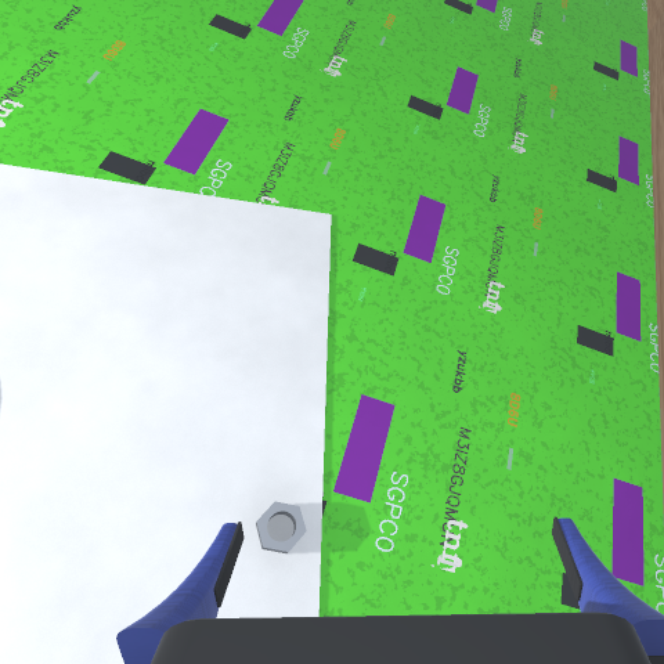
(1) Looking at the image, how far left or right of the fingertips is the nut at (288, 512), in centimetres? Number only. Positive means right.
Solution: -6.4
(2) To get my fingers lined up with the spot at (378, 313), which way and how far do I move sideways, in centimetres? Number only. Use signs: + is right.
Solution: -1.3
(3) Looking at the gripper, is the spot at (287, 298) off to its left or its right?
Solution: left
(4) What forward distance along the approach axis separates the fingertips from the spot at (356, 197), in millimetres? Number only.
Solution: 349
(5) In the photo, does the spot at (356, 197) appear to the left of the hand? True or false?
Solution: true
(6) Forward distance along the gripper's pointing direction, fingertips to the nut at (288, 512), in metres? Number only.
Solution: 0.126
